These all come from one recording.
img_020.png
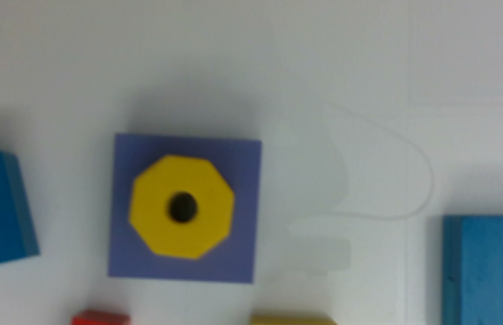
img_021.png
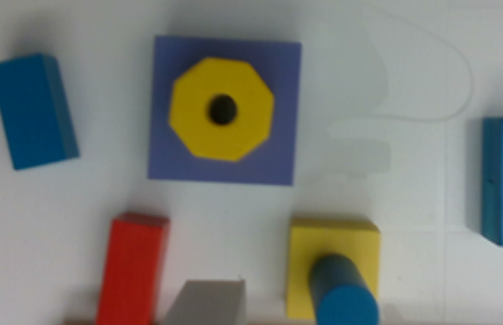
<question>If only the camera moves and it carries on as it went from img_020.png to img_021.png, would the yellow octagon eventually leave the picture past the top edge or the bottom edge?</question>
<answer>the top edge</answer>
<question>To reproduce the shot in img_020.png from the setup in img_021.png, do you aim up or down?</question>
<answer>up</answer>
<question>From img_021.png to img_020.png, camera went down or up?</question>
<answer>up</answer>
